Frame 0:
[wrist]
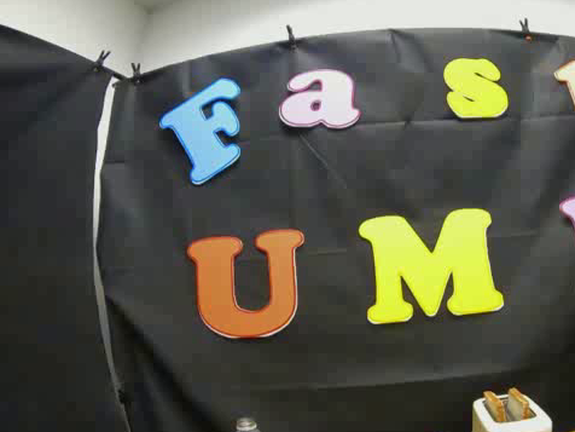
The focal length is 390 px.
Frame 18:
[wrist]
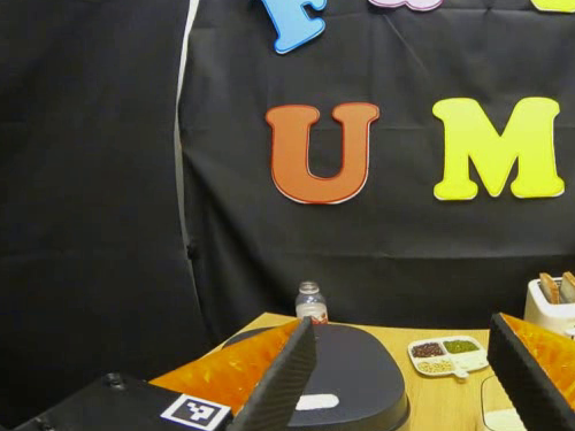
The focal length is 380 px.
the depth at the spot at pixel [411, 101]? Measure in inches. 32.3 inches
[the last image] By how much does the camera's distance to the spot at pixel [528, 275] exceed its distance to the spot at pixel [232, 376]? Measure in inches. 25.5 inches
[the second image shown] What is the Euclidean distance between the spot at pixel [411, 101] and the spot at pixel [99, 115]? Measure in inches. 31.9 inches
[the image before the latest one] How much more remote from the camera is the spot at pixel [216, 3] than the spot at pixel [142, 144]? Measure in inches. 9.3 inches
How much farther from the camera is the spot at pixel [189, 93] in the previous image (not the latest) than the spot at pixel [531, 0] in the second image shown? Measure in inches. 19.3 inches
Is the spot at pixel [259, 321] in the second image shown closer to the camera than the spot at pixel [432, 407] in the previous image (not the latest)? Nope
